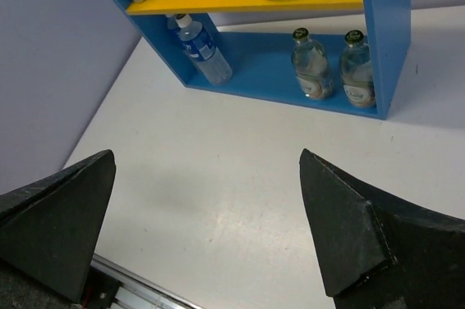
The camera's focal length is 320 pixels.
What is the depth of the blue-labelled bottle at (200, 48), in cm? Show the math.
Physical size ≈ 6.5 cm
Endpoints: (189, 56), (213, 41)
Apparent size = √((213 - 189)² + (56 - 41)²) = 28 px
Depth = focal length × physical size / apparent size = 320 × 6.5 / 28 = 74.3 cm
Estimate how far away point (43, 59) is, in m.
0.879
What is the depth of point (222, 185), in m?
0.668
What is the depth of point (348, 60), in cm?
52.5
